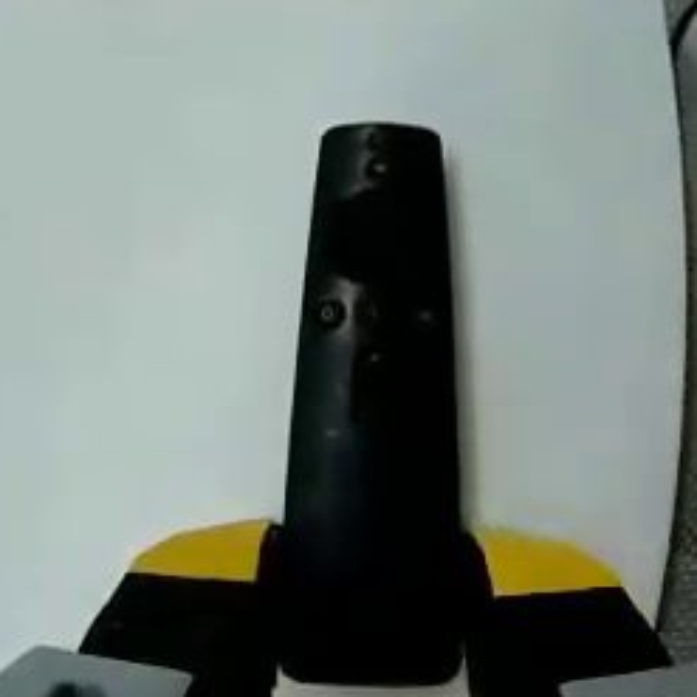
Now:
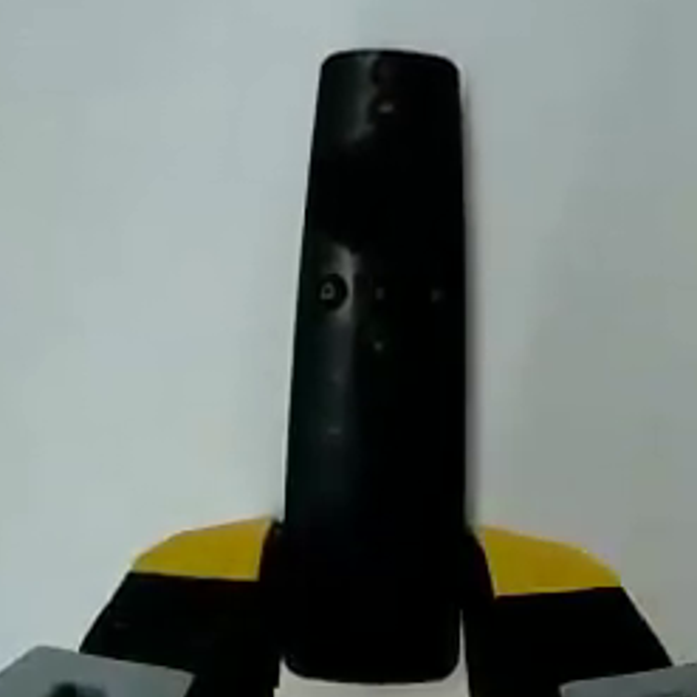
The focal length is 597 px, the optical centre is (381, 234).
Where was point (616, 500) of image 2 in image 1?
[29, 440]
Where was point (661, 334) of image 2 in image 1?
[116, 318]
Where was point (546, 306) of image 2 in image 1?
[40, 281]
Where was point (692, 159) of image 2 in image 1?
[223, 184]
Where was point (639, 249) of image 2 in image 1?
[129, 250]
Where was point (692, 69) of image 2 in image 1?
[275, 113]
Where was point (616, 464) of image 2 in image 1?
[39, 410]
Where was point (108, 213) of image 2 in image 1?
out of view
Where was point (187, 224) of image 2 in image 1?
out of view
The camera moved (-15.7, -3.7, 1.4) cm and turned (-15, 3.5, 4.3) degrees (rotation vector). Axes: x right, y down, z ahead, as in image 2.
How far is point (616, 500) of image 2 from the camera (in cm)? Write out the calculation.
Match in image 1: (29, 440)
Lens distortion: too large to triangulate
Estimated depth ≈ 12.5 cm
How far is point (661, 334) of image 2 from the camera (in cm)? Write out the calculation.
Match in image 1: (116, 318)
Lens distortion: too large to triangulate
Estimated depth ≈ 14.0 cm
